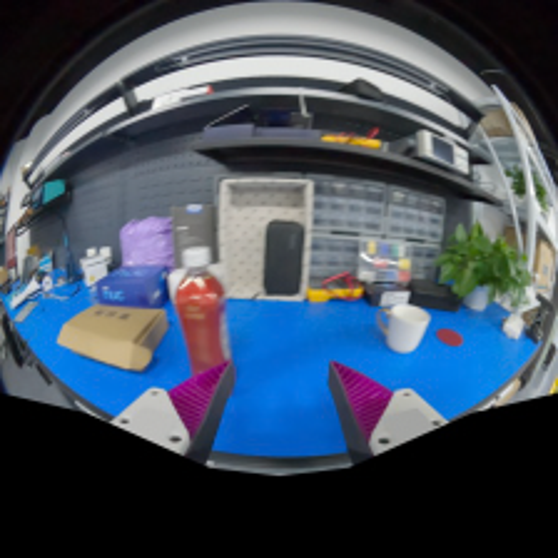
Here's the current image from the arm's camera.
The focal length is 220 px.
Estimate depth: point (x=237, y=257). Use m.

0.695 m

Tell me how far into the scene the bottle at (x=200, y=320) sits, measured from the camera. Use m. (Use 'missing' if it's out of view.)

0.240 m

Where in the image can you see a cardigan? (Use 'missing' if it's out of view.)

missing

